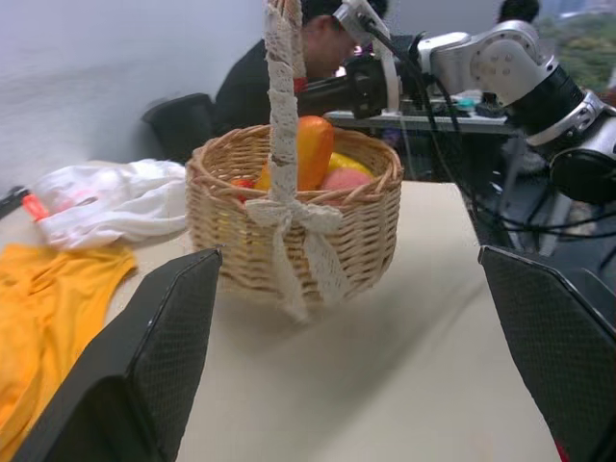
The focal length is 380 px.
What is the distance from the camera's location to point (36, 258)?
0.52 meters

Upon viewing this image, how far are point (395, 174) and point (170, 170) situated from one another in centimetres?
42.5

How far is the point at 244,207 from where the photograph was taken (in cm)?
24.7

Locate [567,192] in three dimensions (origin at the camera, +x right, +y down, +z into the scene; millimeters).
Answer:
(248, -37, 357)

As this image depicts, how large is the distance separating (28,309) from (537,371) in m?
0.48

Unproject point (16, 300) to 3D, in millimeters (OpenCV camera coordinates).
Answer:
(-323, 78, 419)

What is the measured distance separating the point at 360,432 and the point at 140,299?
259 mm

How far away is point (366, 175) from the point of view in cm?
34.7

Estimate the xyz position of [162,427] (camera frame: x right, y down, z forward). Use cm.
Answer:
(-2.4, 3.3, 6.4)

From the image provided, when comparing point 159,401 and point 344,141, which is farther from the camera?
point 344,141

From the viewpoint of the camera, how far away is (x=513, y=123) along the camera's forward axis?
14.40 inches

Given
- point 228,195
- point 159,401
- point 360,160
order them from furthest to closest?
point 360,160 > point 228,195 > point 159,401

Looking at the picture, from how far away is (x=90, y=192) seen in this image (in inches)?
24.04

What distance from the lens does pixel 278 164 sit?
227 mm

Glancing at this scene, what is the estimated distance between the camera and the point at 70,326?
1.237 ft

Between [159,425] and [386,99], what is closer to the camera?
[159,425]

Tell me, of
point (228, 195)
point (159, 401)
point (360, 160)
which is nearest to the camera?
point (159, 401)

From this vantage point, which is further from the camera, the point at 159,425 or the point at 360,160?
the point at 360,160

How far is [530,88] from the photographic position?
1.092 ft

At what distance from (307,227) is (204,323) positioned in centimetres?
16.5

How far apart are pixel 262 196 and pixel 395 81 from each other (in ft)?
0.59

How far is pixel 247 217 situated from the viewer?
0.25 m

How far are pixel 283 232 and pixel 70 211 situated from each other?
457 mm
